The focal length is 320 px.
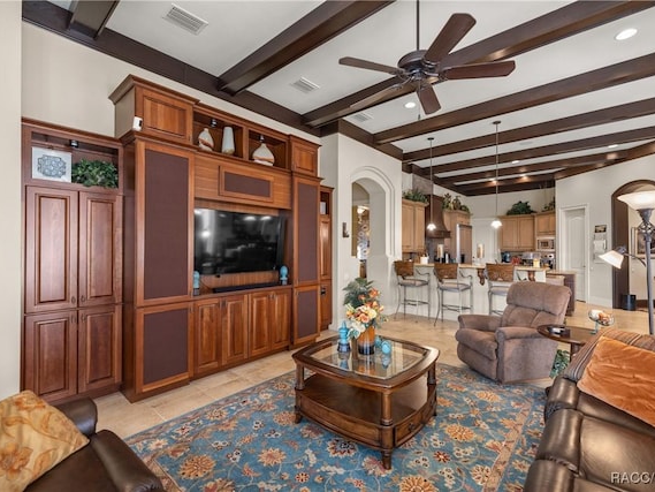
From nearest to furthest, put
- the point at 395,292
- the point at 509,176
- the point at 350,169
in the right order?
the point at 350,169 < the point at 395,292 < the point at 509,176

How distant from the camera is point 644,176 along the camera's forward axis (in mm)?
6690

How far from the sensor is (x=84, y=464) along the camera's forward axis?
141 centimetres

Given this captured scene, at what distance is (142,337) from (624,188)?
9.63 m

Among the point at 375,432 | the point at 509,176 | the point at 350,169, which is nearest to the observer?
the point at 375,432

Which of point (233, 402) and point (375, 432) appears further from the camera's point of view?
point (233, 402)

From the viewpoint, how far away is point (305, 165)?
184 inches

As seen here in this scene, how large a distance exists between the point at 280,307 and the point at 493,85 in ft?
13.6

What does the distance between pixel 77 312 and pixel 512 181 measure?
10658 millimetres

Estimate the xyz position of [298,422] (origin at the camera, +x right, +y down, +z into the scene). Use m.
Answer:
(-0.23, 1.45, 2.59)

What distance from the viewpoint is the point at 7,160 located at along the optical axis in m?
2.30

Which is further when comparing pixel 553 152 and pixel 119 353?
pixel 553 152

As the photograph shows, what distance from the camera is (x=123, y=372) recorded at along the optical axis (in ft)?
10.3

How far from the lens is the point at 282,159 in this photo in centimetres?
453

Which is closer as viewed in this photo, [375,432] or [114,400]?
[375,432]

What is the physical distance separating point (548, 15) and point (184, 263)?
13.9 feet

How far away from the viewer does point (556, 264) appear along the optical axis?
883 cm

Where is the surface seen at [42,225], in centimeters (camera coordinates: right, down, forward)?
(-245, -18, 272)

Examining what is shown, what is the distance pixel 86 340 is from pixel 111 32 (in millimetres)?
3086

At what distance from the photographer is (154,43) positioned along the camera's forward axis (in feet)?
11.4

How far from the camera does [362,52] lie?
11.6ft

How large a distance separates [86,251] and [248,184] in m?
1.79

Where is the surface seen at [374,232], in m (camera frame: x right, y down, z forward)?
(1.05, -0.31, 7.02)
